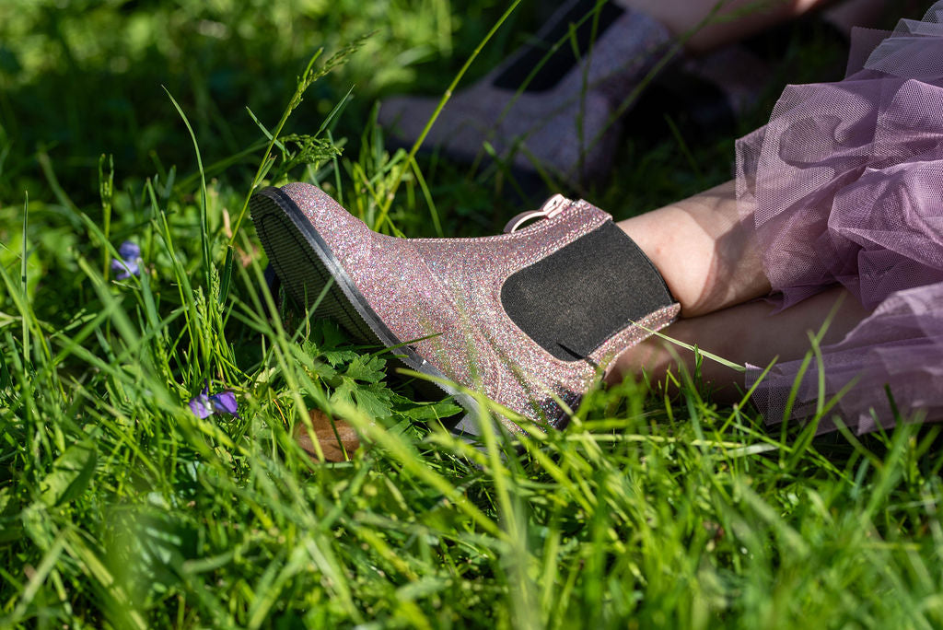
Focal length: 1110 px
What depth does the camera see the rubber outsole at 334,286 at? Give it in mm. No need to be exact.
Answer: 537 millimeters
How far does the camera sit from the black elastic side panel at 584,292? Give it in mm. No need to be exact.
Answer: 579 millimeters
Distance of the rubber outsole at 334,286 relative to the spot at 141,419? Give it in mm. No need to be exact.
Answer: 110 millimeters
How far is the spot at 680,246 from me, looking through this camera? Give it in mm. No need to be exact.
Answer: 593 millimeters
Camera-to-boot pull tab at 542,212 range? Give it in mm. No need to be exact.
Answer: 594 millimeters
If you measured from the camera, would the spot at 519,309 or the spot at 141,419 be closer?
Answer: The spot at 141,419
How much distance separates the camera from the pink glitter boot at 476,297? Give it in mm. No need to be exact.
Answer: 559 millimeters
